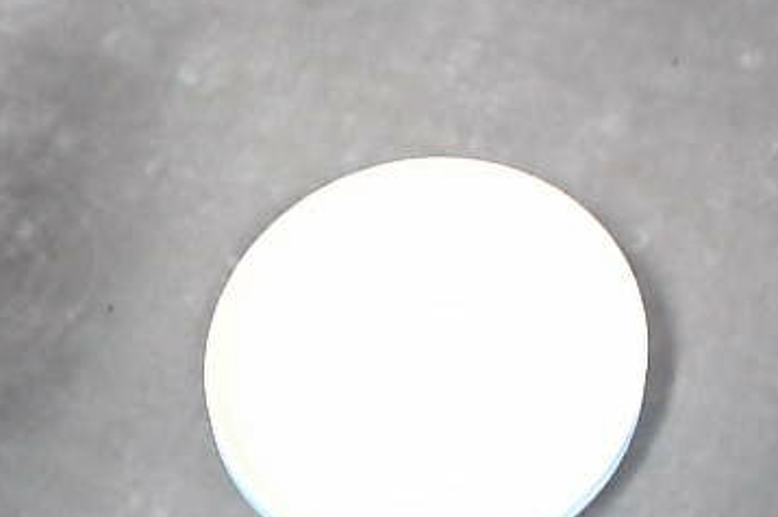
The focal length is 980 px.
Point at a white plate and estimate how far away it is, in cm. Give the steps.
Location: (429, 346)
Edge pixels: (205, 366), (644, 366)
Span in the image = 644 - 205 = 439 px
Actual span ~ 20.7 cm
Distance = focal length * actual span / span in the image = 980 * 20.7 / 439 = 46.2 cm
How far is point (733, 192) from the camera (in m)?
0.506
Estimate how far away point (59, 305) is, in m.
0.515
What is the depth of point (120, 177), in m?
0.554
